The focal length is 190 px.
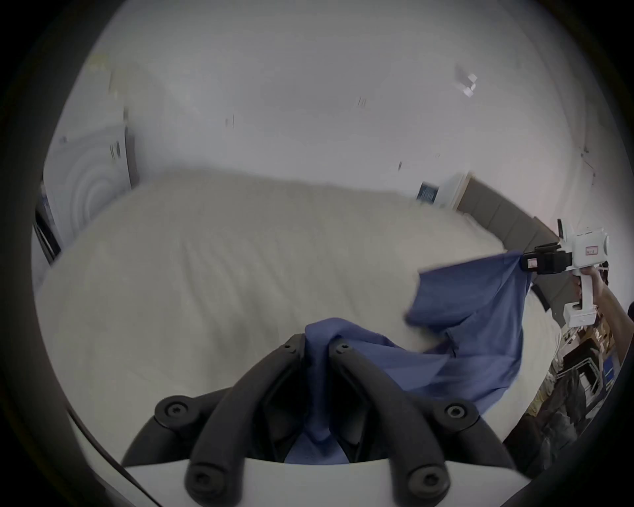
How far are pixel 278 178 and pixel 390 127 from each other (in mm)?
707

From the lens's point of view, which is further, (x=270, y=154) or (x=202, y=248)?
(x=270, y=154)

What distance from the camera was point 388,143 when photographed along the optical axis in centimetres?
91.8

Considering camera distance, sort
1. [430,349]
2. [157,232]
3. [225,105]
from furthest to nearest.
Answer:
[225,105], [157,232], [430,349]

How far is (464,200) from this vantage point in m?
1.060

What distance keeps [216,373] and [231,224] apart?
15.06 inches

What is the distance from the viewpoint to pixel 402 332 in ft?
1.059

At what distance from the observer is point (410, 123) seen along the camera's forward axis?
2.783ft

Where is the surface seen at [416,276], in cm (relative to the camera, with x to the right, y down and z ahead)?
(27.6, 6.1, 47.3)

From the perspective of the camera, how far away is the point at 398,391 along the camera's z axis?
5.2 cm

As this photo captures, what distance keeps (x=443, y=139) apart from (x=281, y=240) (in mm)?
1270

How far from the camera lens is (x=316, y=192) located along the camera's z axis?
0.824 meters

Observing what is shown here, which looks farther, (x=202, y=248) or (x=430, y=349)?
(x=202, y=248)

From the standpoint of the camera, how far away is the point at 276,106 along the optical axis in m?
0.720

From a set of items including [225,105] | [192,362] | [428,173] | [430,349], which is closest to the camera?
[192,362]

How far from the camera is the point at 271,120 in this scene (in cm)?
76.3

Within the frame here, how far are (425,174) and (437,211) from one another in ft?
0.878

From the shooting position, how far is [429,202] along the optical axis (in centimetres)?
120.3

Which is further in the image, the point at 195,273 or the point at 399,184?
the point at 399,184

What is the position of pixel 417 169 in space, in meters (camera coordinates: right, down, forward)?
(0.661, -0.560, 1.039)

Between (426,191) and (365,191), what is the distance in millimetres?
528

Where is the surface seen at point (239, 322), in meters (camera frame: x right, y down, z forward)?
(-0.127, 0.112, 0.276)

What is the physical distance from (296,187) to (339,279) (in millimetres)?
585
